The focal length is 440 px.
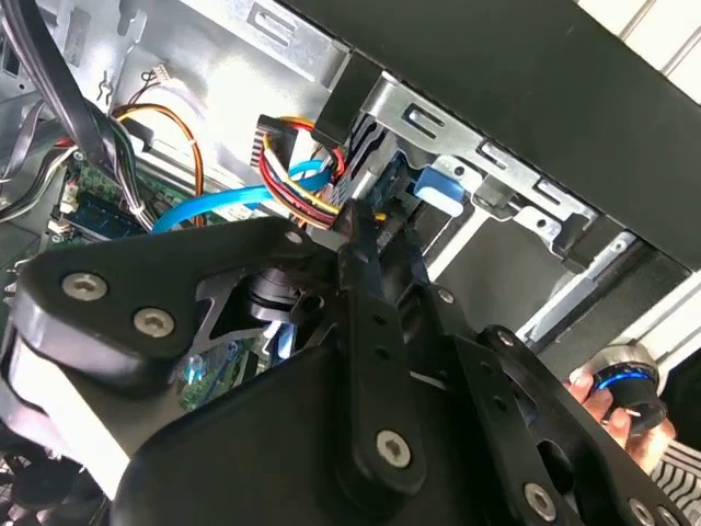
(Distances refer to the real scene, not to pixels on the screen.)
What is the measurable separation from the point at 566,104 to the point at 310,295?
0.275 ft

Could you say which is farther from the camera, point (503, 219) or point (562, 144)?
point (503, 219)

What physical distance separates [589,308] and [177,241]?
0.134m

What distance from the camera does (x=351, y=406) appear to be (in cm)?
6.7

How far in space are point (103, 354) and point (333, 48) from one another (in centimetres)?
8.9

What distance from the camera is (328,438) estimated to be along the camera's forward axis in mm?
67

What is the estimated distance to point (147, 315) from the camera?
70 mm

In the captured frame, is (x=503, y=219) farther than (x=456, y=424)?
Yes

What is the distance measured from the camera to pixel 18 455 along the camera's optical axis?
330 mm

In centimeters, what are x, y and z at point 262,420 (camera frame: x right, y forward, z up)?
(-1.3, 6.5, -2.4)

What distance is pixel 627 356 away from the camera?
38.3cm

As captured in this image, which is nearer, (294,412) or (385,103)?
(294,412)

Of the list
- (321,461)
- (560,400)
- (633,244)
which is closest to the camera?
(321,461)

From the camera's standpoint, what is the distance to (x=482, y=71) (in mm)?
110

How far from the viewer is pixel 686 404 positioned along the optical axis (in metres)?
0.673

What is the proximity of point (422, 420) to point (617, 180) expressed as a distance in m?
0.094

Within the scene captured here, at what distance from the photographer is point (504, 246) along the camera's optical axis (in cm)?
23.2

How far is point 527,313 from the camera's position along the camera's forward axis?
171 millimetres

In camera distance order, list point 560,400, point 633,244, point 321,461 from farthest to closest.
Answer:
point 633,244, point 560,400, point 321,461

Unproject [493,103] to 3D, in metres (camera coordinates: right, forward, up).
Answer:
(0.038, 0.113, 0.041)

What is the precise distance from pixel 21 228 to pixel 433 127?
336 mm

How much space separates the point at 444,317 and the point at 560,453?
1.57 inches

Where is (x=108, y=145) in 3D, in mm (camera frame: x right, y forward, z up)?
(-116, 208, 56)
